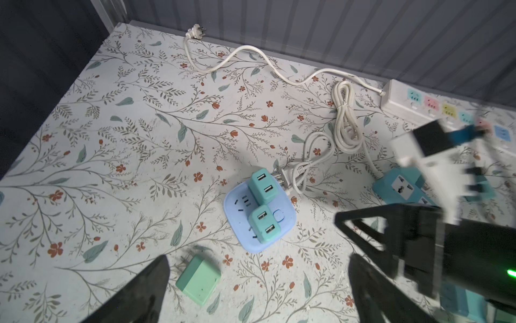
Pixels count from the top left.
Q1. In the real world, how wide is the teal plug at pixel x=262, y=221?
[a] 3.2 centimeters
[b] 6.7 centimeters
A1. a

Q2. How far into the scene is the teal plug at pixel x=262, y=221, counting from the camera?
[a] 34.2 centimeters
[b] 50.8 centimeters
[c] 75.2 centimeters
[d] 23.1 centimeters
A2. d

